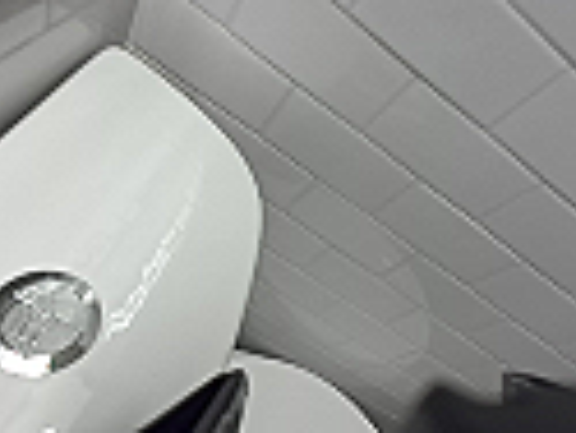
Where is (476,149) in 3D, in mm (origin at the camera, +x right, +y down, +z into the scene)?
(176, -62, 380)

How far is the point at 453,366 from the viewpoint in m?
0.628

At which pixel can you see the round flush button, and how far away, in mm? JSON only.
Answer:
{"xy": [39, 324], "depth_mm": 243}

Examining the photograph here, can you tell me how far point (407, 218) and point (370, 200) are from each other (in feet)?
0.152

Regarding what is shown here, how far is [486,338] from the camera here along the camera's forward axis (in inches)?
21.90

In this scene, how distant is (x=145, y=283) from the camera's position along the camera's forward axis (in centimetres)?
28.7

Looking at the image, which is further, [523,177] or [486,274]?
[486,274]

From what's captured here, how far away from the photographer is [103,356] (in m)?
0.250

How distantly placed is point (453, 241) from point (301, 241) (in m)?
0.191

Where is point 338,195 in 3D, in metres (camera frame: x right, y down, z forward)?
(0.059, -0.024, 0.475)

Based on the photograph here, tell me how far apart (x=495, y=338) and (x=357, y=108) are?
1.244 ft

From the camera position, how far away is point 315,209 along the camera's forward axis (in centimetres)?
50.0

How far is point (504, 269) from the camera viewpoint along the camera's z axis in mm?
461

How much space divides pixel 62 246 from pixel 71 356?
7.3 centimetres

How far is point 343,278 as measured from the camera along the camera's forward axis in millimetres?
574

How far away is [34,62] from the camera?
0.300m

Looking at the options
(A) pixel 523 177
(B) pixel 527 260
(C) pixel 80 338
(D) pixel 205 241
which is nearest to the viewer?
(C) pixel 80 338

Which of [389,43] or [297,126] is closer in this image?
[389,43]
